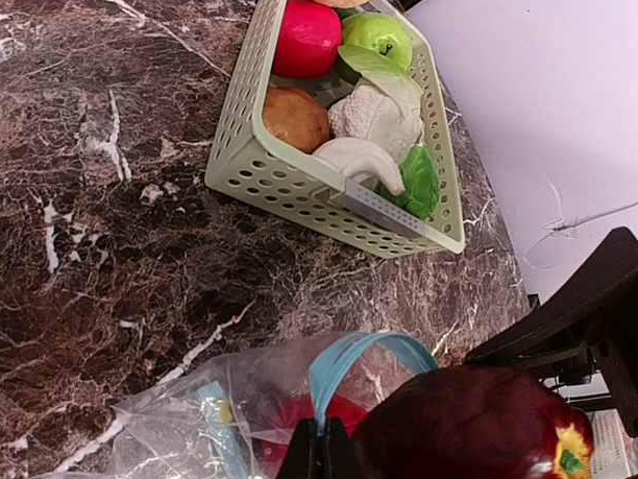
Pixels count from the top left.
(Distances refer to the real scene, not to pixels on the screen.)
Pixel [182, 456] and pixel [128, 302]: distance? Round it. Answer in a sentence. The real-world distance between pixel [182, 456] and pixel [128, 302] is approximately 10 centimetres.
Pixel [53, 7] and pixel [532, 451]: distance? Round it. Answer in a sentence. The real-world distance between pixel [53, 7] and pixel [532, 451] is approximately 36 centimetres.
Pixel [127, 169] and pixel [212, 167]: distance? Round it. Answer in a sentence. The real-world distance between pixel [127, 169] and pixel [212, 167] is approximately 6 centimetres.
